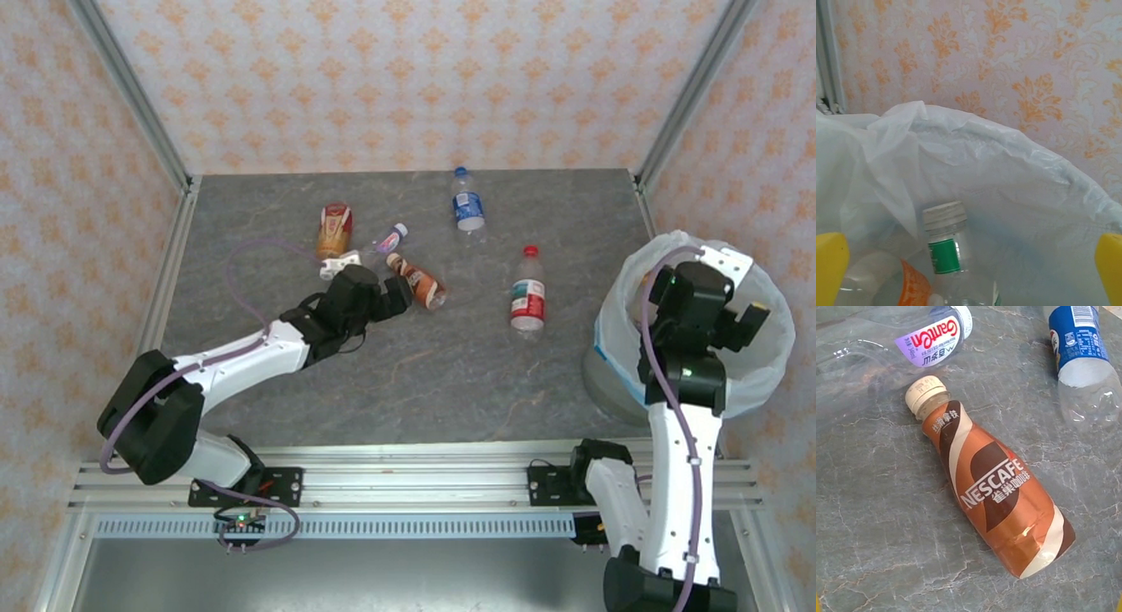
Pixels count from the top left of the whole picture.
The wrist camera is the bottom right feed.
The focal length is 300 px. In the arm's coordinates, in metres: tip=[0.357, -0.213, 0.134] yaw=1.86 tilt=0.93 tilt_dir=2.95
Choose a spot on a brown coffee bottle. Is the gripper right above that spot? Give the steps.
Brown coffee bottle: pixel (997, 501)
Spot straight below the gripper: (870, 599)
Error right in the image ~ 0.065 m
Error up in the image ~ 0.062 m
Image right, in the arm's axes = (cos(yaw), sin(yaw)) = (cos(1.86), sin(1.86)) = (-0.285, 0.958)
Image up, in the arm's axes = (-sin(yaw), cos(yaw)) = (-0.958, -0.285)
Move = error right * image right + error up * image up = 0.065 * (-0.285, 0.958) + 0.062 * (-0.958, -0.285) = (-0.078, 0.045) m
New position = tip + move = (0.357, -0.213) + (-0.078, 0.045) = (0.279, -0.168) m
Distance to move = sqrt((-0.078)**2 + 0.045**2) = 0.090 m
Lined up (within 0.02 m)? 0.090 >= 0.02, so no
